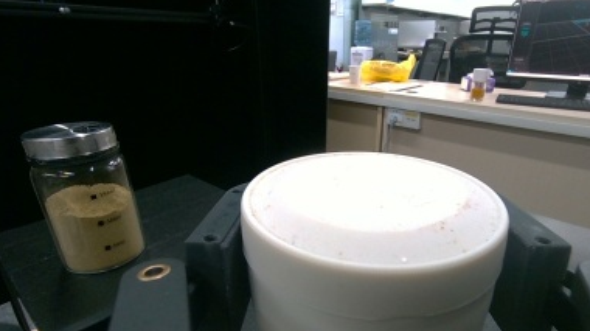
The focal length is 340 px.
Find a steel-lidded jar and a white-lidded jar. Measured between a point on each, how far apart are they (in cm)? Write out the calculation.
Steel-lidded jar: at (84, 198), depth ≈ 22.7 cm
White-lidded jar: at (376, 250), depth ≈ 6.2 cm
Offset in the image plane ≈ 17.3 cm
Depth offset = 22.7 − 6.2 = 16.5 cm
Total distance = √(offset in the image plane² + depth offset²) = √(17.3² + 16.5²) = 23.9 cm
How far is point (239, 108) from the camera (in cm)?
154.4
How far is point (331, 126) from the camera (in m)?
1.782
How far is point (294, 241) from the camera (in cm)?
6.5
